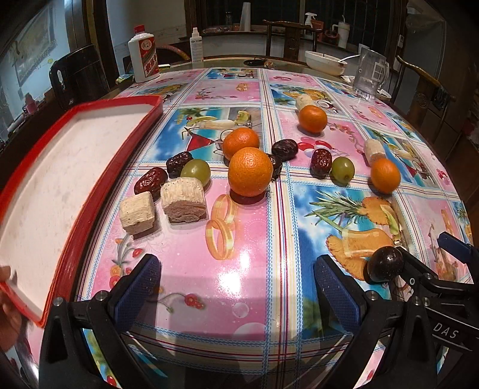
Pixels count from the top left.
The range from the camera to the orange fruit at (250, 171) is five inches.
